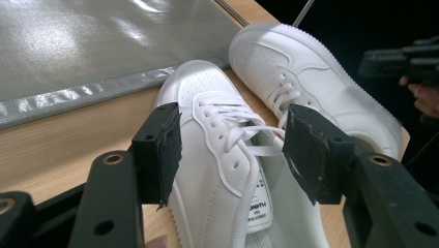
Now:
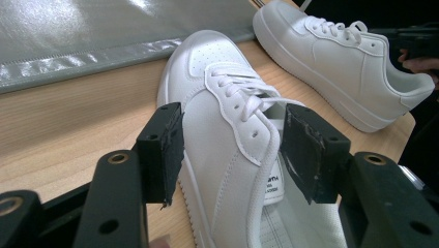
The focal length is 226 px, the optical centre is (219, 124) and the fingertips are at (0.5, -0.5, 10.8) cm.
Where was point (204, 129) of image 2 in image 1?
[191, 158]
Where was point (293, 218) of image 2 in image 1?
[283, 243]
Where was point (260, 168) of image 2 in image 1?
[241, 200]
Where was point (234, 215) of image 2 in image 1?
[218, 246]
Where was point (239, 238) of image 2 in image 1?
out of view
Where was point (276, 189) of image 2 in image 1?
[265, 215]
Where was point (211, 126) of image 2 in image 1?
[197, 155]
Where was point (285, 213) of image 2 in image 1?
[275, 238]
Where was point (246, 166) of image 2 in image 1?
[228, 197]
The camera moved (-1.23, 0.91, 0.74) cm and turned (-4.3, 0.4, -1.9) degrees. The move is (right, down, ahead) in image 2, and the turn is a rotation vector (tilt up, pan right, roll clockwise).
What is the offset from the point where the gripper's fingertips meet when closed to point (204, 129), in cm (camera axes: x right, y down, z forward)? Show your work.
Same point in image 1: (191, 158)
Lens distortion: small
With the camera's turn undone = (191, 158) rotated by (4.3, -0.4, 1.9) degrees = (189, 140)
Disparity in x = 189 - 204 = -15 px
Pixels from centre = 189 - 219 = -30 px
Depth = (focal length * move right - pixels from centre * move ahead) / disparity = (226 * (-1.23) - (-30) * 0.74) / (-15) = (-277.98 - (-22.2)) / (-15) = -255.78 / (-15) = 17.1 cm
Right of the camera = (x - centre x) * depth / focal length = (204 - 219) * 17.1 / 226 = -1.1 cm
Down from the camera = (y - centre y) * depth / focal length = (129 - 124) * 17.1 / 226 = 0.4 cm
From the fingertips = (right, down, depth) - fingertips = (-1.1, 0.4, 17.1) - (0.5, -0.5, 10.8) = (-1.6, 0.9, 6.3) cm
Is that point where the fingertips would close? no
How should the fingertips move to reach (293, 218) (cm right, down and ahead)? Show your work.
Same point in image 1: (283, 243)
Lens distortion: small
With the camera's turn undone = (283, 243) rotated by (4.3, -0.4, 1.9) degrees = (275, 224)
Disparity in x = 275 - 293 = -18 px
Pixels from centre = 275 - 219 = 56 px
Depth = (focal length * move right - pixels from centre * move ahead) / disparity = (226 * (-1.23) - 56 * 0.74) / (-18) = (-277.98 - 41.44) / (-18) = -319.42 / (-18) = 17.7 cm
Right of the camera = (x - centre x) * depth / focal length = (293 - 219) * 17.7 / 226 = 5.8 cm
Down from the camera = (y - centre y) * depth / focal length = (218 - 124) * 17.7 / 226 = 7.4 cm
From the fingertips = (right, down, depth) - fingertips = (5.8, 7.4, 17.7) - (0.5, -0.5, 10.8) = (5.3, 7.9, 6.9) cm
Is that point where the fingertips would close? no
